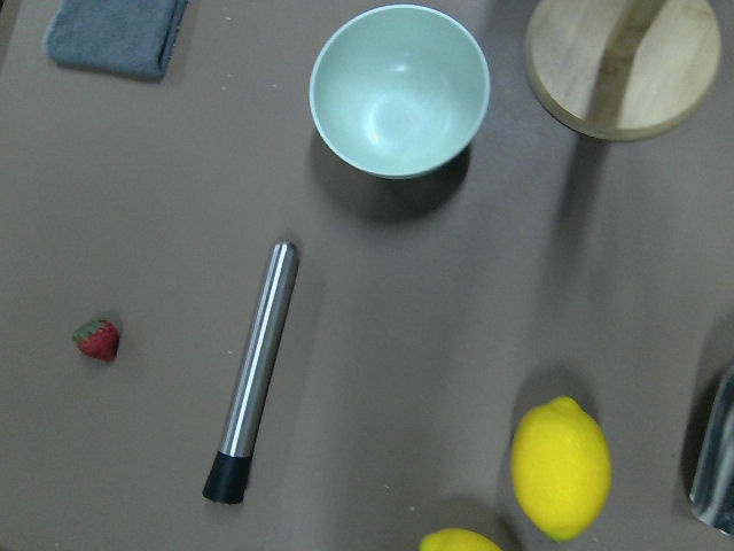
Q1. Need depth of the spot at (240, 470) from the camera.
A1. 40.9 centimetres

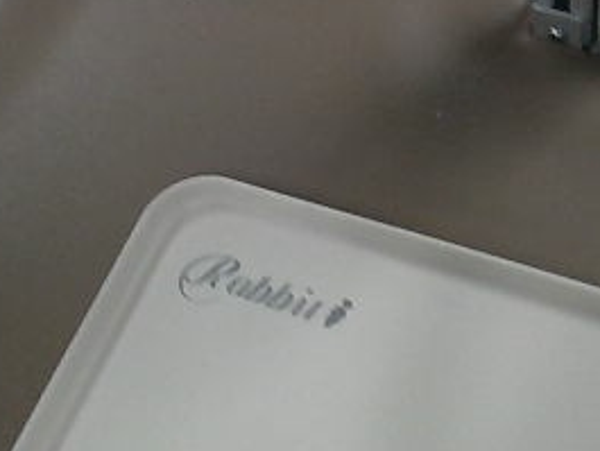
Q2. Need depth of the spot at (55, 338) from the camera.
A2. 51.6 centimetres

